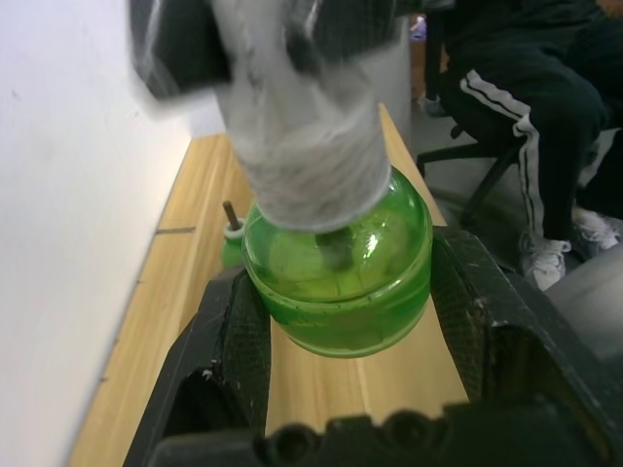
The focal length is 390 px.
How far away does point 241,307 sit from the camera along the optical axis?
77mm

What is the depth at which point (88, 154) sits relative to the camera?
1.114ft

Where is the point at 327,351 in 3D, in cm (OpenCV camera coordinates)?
(0.4, 2.7, 8.7)

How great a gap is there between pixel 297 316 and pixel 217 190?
1.251 feet

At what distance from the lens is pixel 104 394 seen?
0.28 metres

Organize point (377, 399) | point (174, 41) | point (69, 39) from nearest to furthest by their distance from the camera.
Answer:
point (174, 41) → point (377, 399) → point (69, 39)

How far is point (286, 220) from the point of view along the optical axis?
7.1 centimetres

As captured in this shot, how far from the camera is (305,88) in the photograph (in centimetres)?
6.6

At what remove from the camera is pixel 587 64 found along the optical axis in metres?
0.85

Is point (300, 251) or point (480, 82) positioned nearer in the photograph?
point (300, 251)

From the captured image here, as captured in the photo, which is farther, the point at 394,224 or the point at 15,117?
the point at 15,117

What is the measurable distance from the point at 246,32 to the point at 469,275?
5.8 cm

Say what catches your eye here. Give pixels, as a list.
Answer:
- white mosquito repellent heater (307, 146)
- green liquid bottle (336, 283)

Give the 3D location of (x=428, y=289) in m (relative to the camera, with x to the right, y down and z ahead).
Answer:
(0.027, 0.013, 0.087)

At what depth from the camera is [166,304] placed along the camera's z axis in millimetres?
329

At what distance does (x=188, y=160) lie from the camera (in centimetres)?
49.6

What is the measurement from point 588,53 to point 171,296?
1.01 meters

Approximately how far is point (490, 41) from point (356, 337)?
101.3cm
